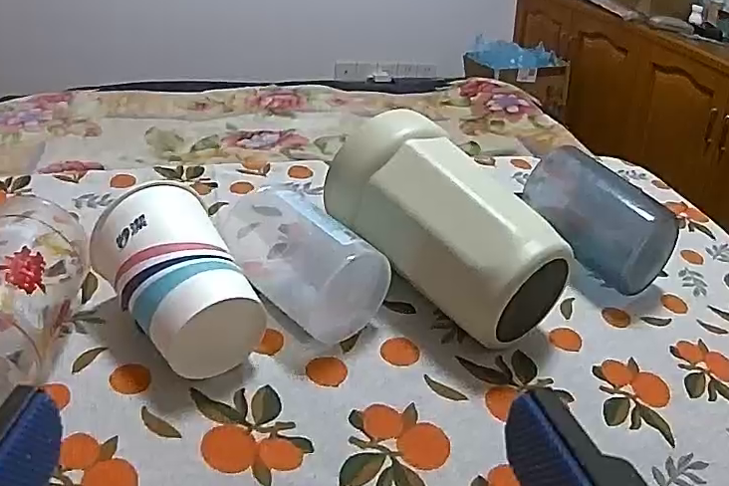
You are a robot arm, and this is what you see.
In a left-to-right mirrored copy of this picture, which half holds the blue tumbler: right or left?
A) left B) right
=> A
If the frosted plastic cup at [307, 273] were mistakenly moved to exactly where the cream flask cup at [446, 228] is, would it shift to the left or right?
A) right B) left
=> A
To put a marker next to the blue tumbler on the side farthest from the frosted plastic cup at [307, 273], should it go on the left or right of the blue tumbler in the photo?
A) left B) right
=> B
Moving rightward in the image from the striped paper cup at [177, 278], is the gripper heading away from or toward the cream flask cup at [446, 228]?
A) toward B) away from
=> A
